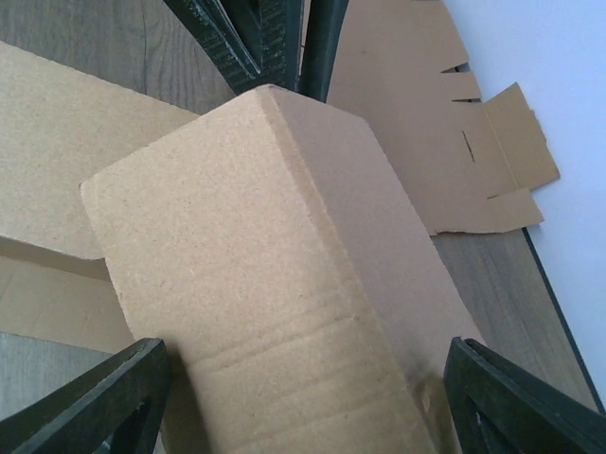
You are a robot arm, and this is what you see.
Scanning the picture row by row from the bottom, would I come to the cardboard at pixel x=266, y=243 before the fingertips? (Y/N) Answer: N
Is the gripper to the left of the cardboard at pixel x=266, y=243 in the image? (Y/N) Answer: N
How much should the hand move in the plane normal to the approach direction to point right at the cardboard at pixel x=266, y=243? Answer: left 10 mm, up 29 mm
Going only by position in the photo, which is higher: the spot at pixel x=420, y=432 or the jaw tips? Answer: the jaw tips
